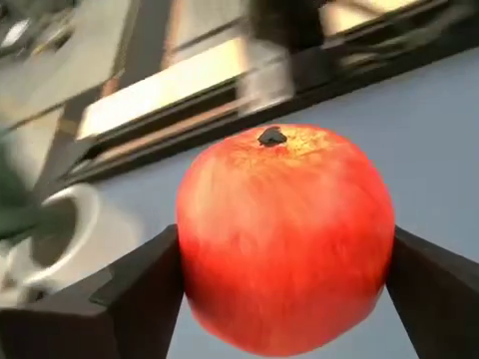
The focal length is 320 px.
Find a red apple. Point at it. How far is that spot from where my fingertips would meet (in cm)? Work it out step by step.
Where the fingertips would meet: at (289, 239), depth ≈ 11.0 cm
Red apple: at (285, 236), depth ≈ 7.6 cm
Ahead = object depth − fingertip depth = 7.6 − 11.0 = -3.4 cm
Right of the fingertips ≈ -0.4 cm
Down from the fingertips ≈ -0.6 cm
Straight-line distance = √(ahead² + right² + down²) = √((-3.4)² + (-0.4)² + (-0.6)²) = 3.5 cm
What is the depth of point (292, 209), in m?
0.078
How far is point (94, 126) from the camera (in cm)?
52.2
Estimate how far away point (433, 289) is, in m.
0.077
